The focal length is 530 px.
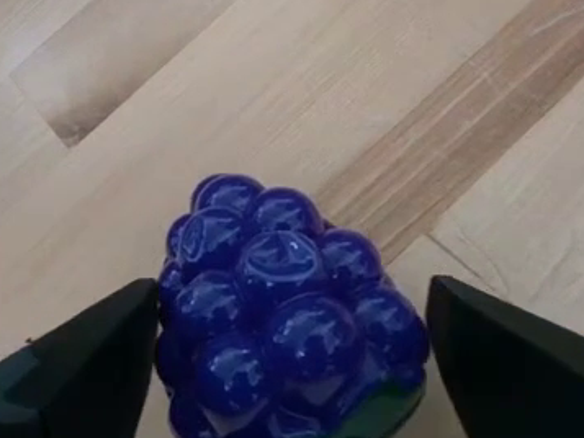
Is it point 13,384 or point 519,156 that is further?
point 519,156

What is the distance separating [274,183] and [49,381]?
84 millimetres

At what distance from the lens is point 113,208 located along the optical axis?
0.470 feet

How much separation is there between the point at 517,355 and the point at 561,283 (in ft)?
0.144

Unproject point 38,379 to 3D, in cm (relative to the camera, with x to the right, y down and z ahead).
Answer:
(-3.1, 2.0, 6.2)

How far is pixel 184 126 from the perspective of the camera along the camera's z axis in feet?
0.488

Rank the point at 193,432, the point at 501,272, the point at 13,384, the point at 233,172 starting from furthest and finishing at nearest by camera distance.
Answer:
the point at 233,172
the point at 501,272
the point at 193,432
the point at 13,384

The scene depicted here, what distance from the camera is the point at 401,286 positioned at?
121 millimetres

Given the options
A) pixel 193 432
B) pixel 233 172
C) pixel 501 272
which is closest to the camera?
pixel 193 432

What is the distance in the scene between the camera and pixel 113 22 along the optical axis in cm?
17.0

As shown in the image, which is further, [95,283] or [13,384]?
[95,283]

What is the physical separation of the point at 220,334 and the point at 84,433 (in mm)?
24

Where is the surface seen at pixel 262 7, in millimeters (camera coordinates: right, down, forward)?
(-9, -64, 159)

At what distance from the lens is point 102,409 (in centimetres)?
7.4

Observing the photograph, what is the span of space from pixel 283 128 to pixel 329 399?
82 mm

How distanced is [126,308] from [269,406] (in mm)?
29

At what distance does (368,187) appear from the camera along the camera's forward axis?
13.1 cm

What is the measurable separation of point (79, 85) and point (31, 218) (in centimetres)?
4.6

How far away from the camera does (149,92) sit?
15.6cm

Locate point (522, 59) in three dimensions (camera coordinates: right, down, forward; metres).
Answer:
(0.057, -0.040, 0.136)

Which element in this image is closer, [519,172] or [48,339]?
[48,339]

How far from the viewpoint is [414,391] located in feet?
0.285

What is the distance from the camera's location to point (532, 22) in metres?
0.140
